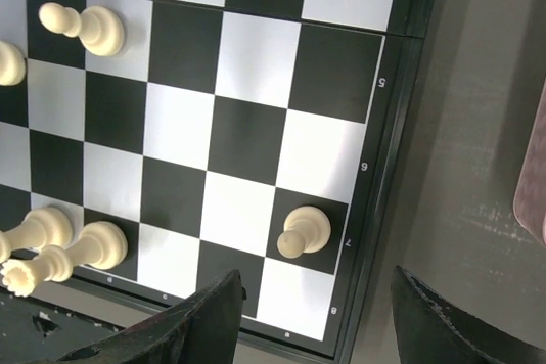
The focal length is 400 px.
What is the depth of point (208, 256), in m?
0.203
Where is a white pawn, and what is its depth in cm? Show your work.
Pixel: (44, 227)
Endpoints: (28, 214), (37, 249)
Apparent size = √((37 - 28)² + (249 - 214)²) = 36 px
Actual size ≈ 1.9 cm
Depth = focal length · actual size / apparent size = 400 · 1.9 / 36 = 21.1 cm
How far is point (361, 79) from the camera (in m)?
0.166
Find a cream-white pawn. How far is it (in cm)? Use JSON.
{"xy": [96, 26], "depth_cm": 17.4}
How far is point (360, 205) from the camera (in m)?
0.178
